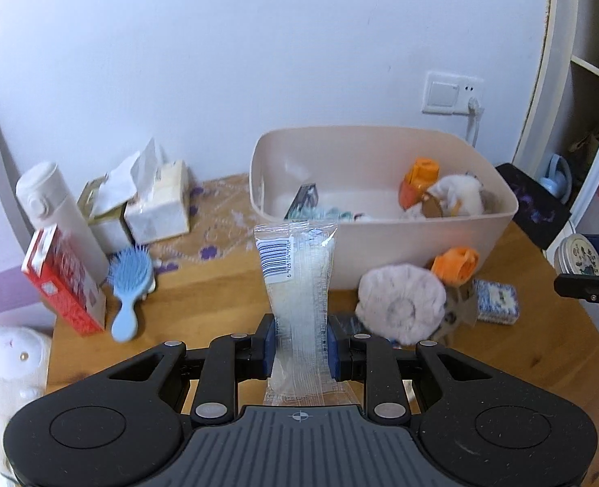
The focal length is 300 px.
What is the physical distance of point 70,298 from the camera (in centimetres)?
25.9

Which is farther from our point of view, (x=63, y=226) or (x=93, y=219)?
(x=93, y=219)

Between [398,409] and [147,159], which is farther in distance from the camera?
[147,159]

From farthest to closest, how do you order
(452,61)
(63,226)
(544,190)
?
(544,190) > (452,61) > (63,226)

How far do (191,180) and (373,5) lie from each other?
452 millimetres

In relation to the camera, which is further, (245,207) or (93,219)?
(245,207)

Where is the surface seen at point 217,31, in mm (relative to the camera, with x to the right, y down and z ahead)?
(-123, -319, 364)

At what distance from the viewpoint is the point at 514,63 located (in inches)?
20.27

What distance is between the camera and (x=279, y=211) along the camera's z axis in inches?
17.37

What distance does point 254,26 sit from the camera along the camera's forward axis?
0.375 metres

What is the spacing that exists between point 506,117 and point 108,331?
0.959m

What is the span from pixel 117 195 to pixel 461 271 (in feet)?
1.499

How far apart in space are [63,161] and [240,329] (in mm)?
433

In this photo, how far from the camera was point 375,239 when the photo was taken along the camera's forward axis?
270 millimetres

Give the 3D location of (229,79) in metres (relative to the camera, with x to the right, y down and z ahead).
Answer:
(-0.112, -0.260, 0.424)

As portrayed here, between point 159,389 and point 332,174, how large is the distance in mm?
422

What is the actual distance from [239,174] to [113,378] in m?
0.506

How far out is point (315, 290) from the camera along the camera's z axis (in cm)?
13.0

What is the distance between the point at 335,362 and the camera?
9.7 centimetres

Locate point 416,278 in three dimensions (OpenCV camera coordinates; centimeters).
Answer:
(11.1, 3.3, 27.3)

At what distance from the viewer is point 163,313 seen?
33.4 cm

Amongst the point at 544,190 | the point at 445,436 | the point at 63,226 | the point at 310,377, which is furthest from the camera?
the point at 544,190

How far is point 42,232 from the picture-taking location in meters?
0.249
